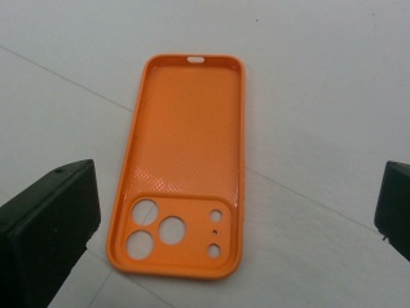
### For a two-finger grasp, how wide is the case near (186, 161)?
approximately 3.1 in

### Depth estimate for the case near (186, 161), please.
approximately 7.4 in

